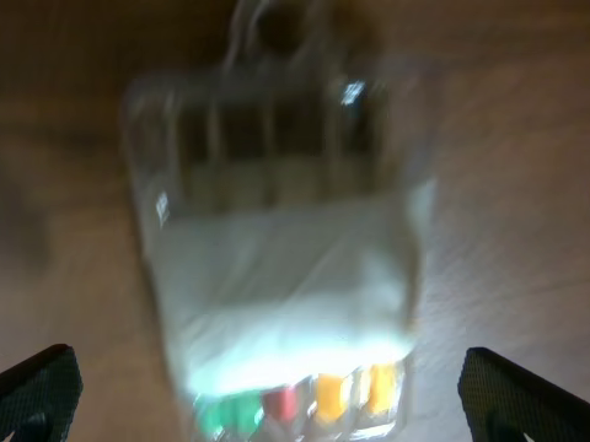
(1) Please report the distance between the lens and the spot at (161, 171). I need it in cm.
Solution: 10.7
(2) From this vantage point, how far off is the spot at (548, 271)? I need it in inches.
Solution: 5.7
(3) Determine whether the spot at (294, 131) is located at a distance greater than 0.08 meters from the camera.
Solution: Yes.
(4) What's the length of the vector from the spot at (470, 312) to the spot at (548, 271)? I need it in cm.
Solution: 3.0
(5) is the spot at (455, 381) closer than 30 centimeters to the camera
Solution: Yes.
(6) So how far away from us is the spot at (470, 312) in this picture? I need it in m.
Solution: 0.145
